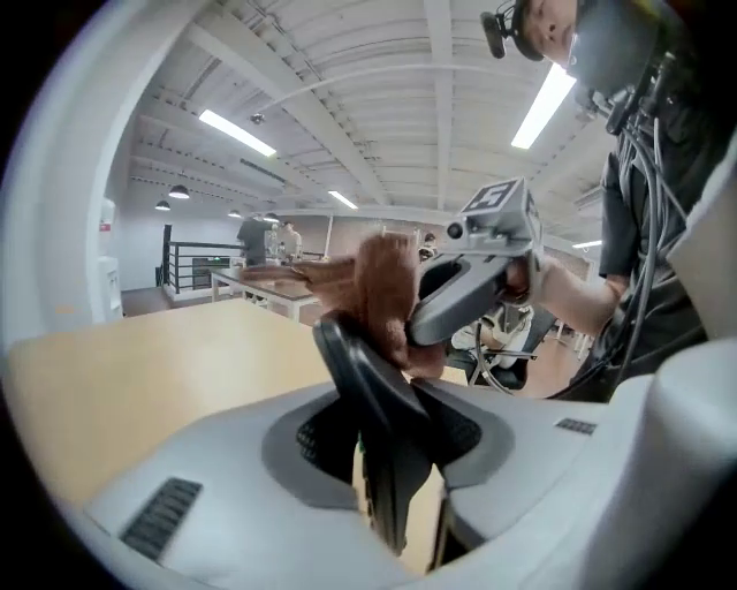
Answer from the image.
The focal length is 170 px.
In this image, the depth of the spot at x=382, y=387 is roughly 7.8 centimetres.
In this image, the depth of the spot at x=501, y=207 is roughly 12.9 centimetres.
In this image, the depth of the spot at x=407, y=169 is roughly 320.1 centimetres.
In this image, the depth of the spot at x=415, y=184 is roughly 376.5 centimetres.
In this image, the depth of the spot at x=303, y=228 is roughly 490.1 centimetres.
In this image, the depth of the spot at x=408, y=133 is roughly 212.6 centimetres.
